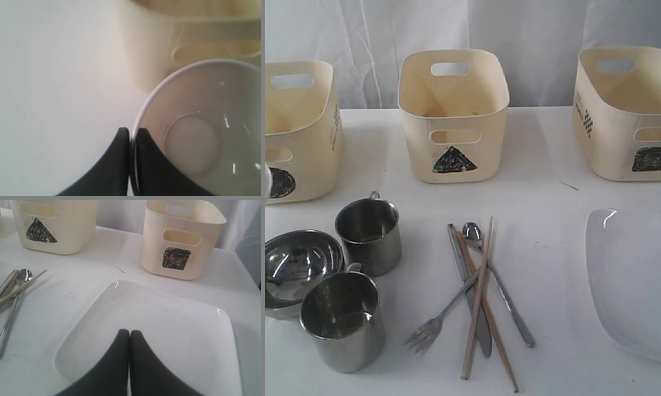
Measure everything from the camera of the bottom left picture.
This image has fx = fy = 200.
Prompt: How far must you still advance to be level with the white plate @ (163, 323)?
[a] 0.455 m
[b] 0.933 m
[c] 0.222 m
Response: [c] 0.222 m

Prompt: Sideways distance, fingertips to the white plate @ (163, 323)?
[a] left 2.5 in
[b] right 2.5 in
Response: [b] right 2.5 in

